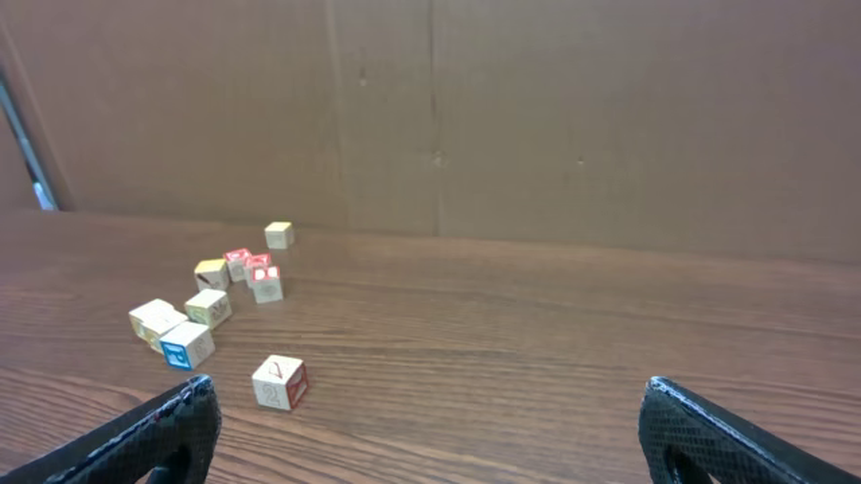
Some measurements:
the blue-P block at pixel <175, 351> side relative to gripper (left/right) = left
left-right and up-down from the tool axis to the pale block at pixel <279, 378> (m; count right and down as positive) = -0.117, 0.169
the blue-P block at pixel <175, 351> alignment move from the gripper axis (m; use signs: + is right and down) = -0.229, 0.183
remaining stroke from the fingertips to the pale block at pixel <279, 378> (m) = 0.193
